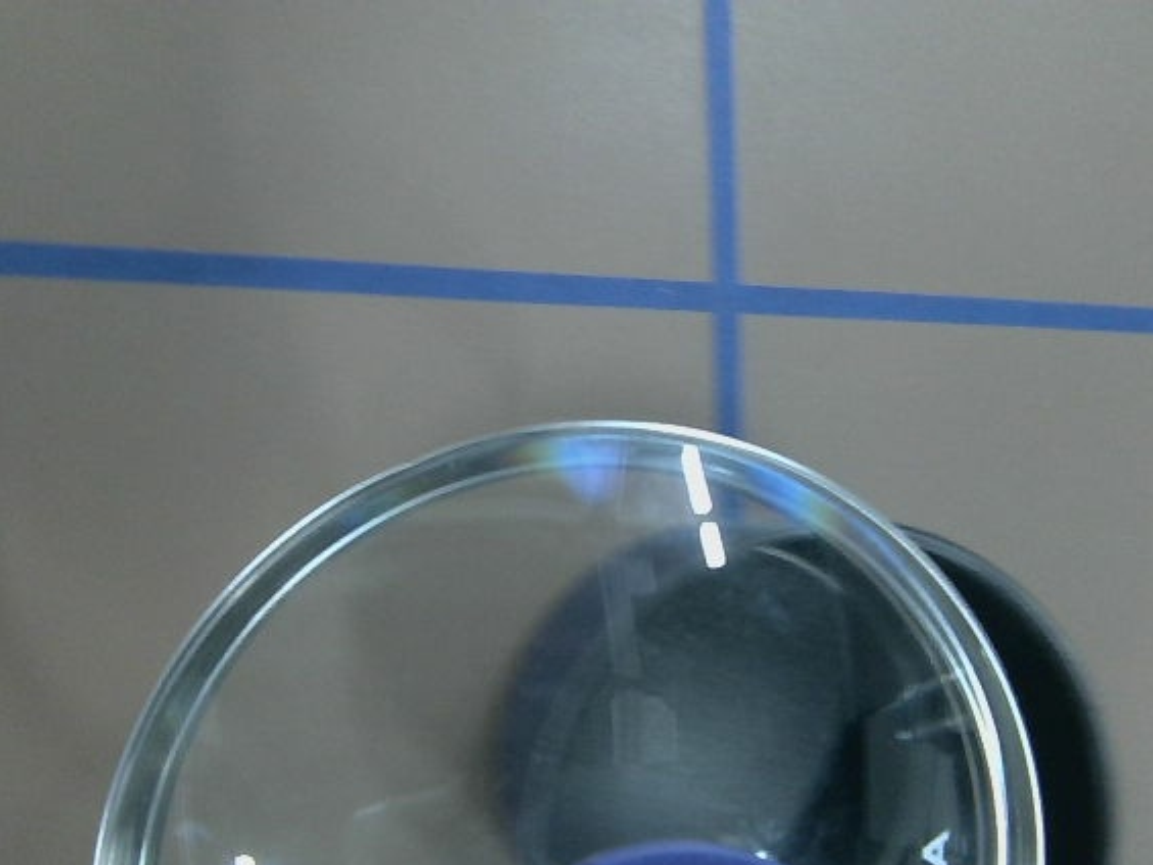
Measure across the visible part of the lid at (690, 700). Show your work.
True span ≈ 19.1 cm
Edges: (152, 700), (1011, 700)
Apparent span = 1011 − 152 = 859 px
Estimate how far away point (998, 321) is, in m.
0.35
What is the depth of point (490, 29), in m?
0.30
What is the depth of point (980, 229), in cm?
34.7
